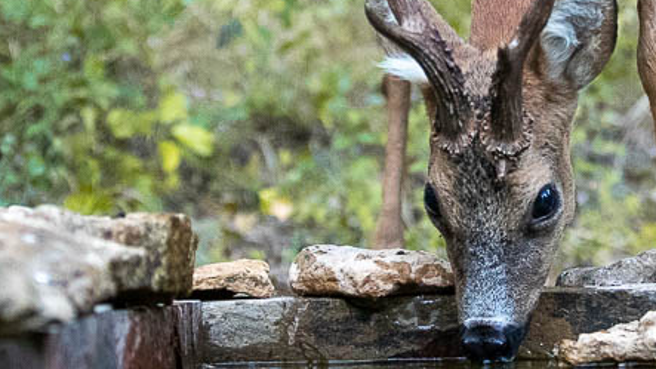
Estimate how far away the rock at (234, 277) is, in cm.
892.2
